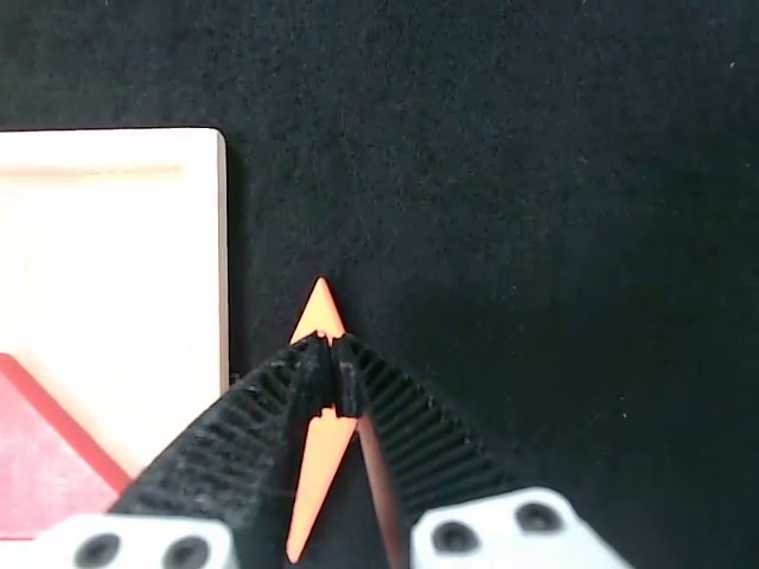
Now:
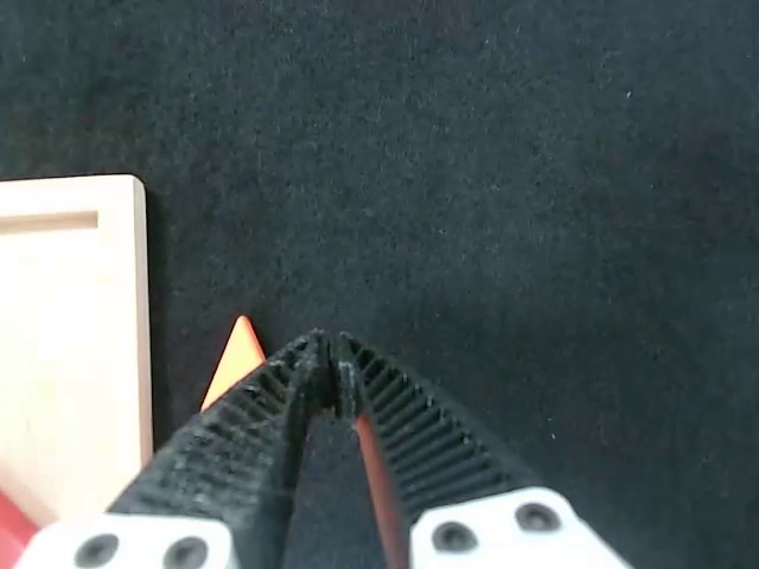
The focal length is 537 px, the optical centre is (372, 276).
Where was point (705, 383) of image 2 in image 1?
out of view
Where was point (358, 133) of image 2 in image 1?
[444, 95]
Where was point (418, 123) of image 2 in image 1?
[506, 88]
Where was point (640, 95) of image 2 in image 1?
[742, 69]
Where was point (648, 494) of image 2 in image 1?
[717, 479]
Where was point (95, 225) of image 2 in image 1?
[178, 178]
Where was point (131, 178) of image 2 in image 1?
[214, 132]
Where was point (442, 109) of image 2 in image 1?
[533, 73]
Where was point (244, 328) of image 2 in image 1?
[323, 290]
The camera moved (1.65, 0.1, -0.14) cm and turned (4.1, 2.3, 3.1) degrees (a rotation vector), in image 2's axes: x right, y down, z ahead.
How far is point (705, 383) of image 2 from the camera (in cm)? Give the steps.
Same point in image 1: out of view, so can't triangulate
Estimated depth ~ 15.7 cm
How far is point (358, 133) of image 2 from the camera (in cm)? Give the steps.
Same point in image 1: (444, 95)
Lens distortion: small
Corrected for the turn = (444, 95) rotated by (-4.1, -2.3, -3.1) degrees = (412, 135)
Disparity in x = 412 - 358 = 54 px
Pixels from centre = 412 - 372 = 40 px
Depth = (focal length * move right - pixels from centre * move ahead) / disparity = (537 * 1.65 - 40 * (-0.14)) / 54 = (886.05 - (-5.6)) / 54 = 891.65 / 54 = 16.5 cm
